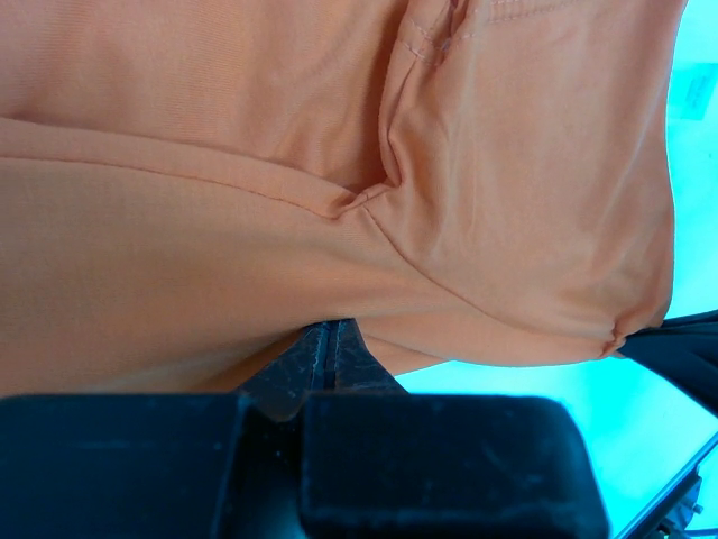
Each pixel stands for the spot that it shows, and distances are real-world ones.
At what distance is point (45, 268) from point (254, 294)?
2.15 inches

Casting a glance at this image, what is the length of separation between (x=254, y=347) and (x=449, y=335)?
0.288 ft

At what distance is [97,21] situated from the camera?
0.101 metres

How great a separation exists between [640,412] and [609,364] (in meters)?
0.088

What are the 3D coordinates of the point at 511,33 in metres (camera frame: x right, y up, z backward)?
(0.063, 0.095, -0.172)

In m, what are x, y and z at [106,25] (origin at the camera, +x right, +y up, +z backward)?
(-0.057, 0.058, -0.102)

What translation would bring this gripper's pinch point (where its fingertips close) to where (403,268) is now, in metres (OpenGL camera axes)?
(0.025, 0.019, -0.017)

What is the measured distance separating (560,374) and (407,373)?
121 millimetres

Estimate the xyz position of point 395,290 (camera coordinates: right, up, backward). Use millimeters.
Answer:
(17, -6, -167)

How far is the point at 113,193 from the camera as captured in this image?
0.109 metres

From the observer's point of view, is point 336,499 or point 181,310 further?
point 181,310

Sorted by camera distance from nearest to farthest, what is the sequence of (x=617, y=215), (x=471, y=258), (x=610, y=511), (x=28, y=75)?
(x=28, y=75)
(x=471, y=258)
(x=617, y=215)
(x=610, y=511)

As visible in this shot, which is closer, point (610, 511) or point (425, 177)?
point (425, 177)

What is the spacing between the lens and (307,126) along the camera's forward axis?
0.139 metres

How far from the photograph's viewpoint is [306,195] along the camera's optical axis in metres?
0.139

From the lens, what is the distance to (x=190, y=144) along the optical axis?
4.72 inches

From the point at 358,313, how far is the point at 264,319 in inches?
1.40

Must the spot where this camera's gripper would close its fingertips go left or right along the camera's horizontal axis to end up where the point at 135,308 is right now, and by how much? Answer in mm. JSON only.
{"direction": "left", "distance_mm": 55}

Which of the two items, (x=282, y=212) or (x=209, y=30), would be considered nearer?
(x=209, y=30)

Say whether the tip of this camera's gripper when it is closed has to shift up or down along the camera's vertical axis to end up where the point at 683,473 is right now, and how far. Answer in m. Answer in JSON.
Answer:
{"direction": "down", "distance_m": 0.187}

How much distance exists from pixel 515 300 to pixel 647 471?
1.002 feet

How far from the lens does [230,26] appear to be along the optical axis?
116mm

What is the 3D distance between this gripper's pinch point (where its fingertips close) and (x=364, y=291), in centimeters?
1.7

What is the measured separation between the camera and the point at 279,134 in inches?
5.27

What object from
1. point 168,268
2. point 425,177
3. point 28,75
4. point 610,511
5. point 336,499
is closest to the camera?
point 336,499

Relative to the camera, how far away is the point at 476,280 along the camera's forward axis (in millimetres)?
186

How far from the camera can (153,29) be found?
0.108 meters
